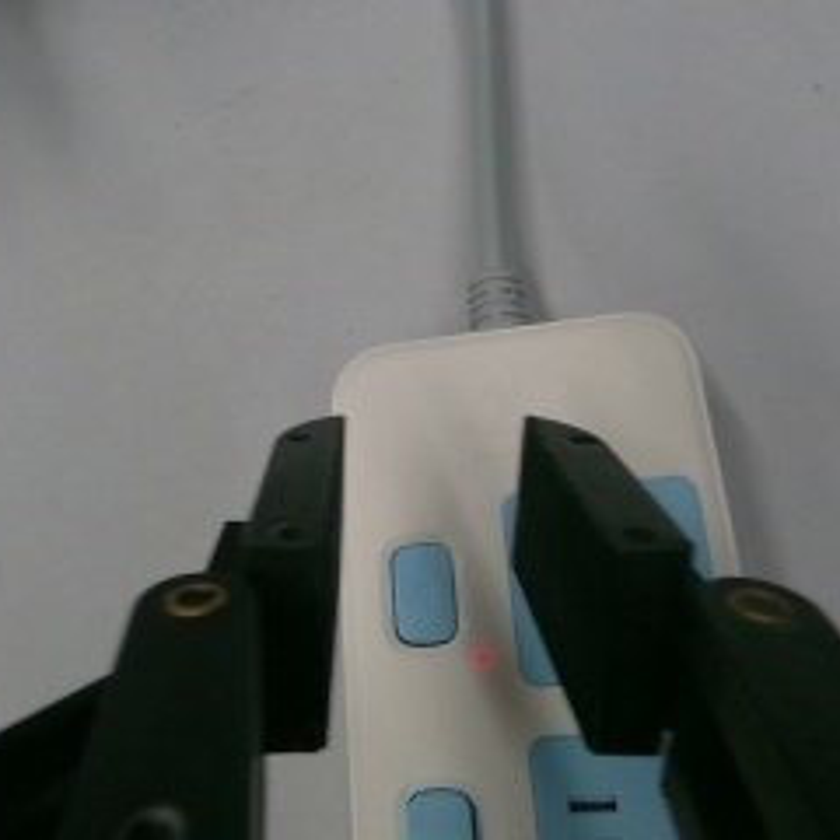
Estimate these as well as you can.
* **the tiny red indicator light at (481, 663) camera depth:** 13.2 cm.
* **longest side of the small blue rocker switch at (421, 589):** 1.8 cm.
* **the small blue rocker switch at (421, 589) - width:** 1.0 cm.
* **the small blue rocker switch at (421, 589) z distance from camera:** 13.7 cm.
